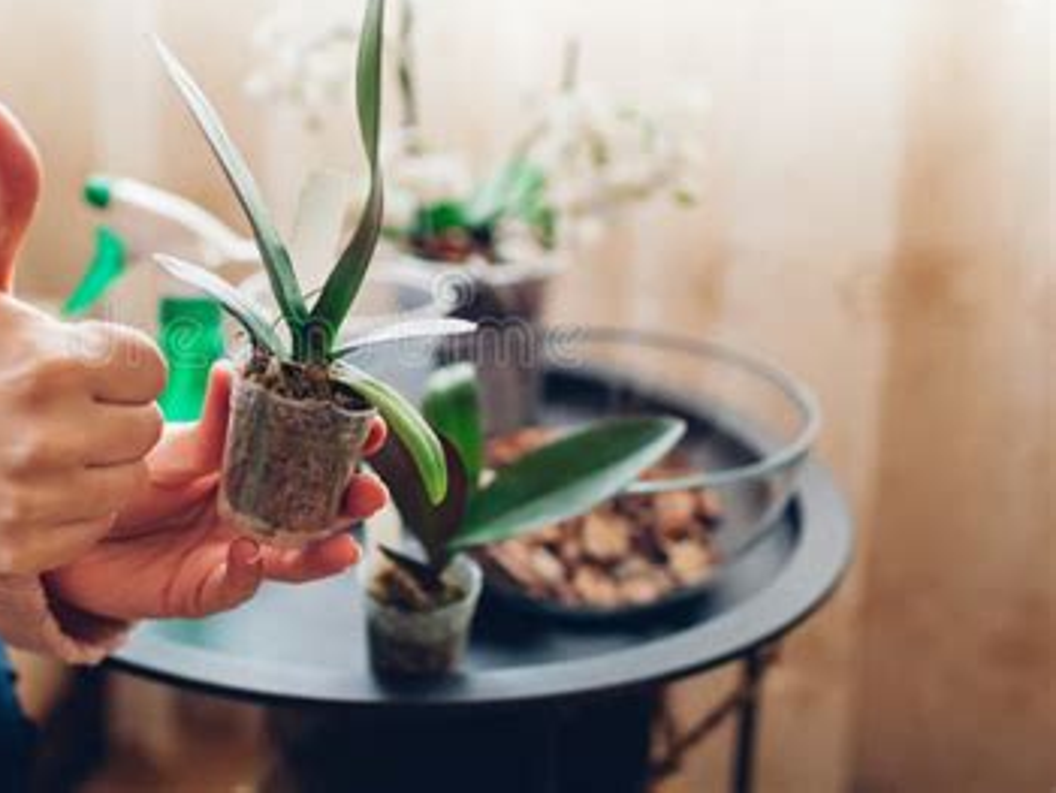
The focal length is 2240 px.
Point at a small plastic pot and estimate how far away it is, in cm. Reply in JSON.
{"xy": [288, 462], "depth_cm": 75.5}
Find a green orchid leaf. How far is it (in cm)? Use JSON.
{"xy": [369, 122], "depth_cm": 74.7}
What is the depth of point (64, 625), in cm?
85.3
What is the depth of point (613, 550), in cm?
103.6
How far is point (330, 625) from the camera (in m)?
0.992
